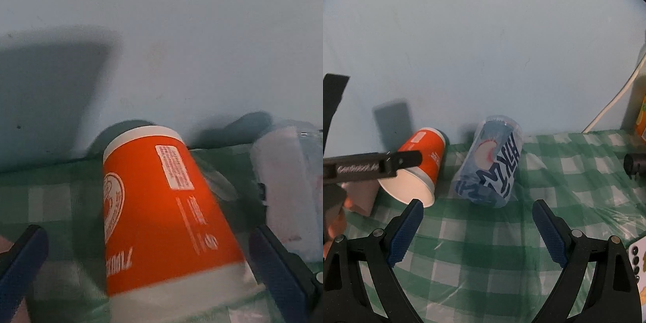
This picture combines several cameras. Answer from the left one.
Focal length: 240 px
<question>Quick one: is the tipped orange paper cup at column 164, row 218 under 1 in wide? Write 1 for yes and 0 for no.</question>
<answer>0</answer>
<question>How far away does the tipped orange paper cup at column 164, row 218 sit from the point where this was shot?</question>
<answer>About 4.5 in.</answer>
